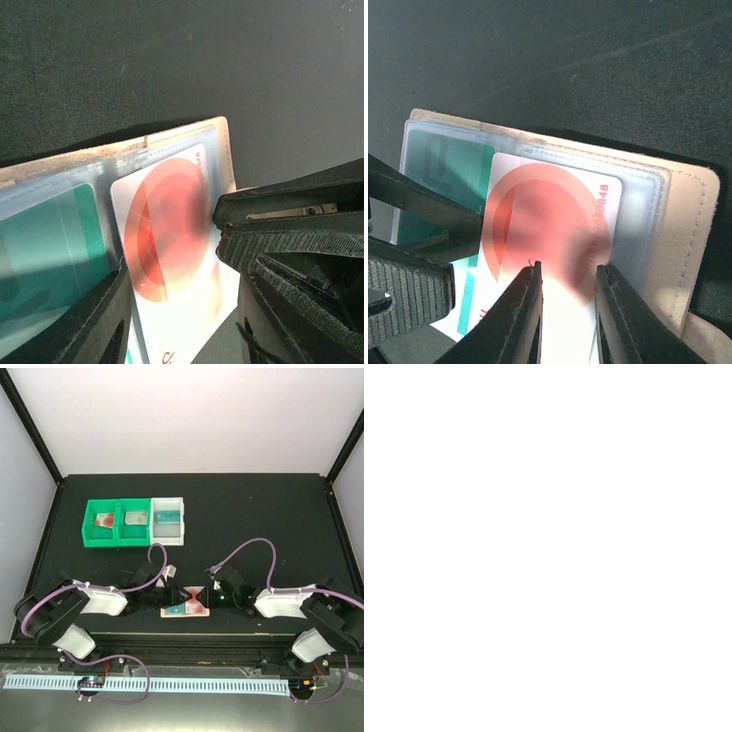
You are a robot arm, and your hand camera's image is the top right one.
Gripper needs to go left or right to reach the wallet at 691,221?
right

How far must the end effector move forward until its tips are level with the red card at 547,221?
17mm

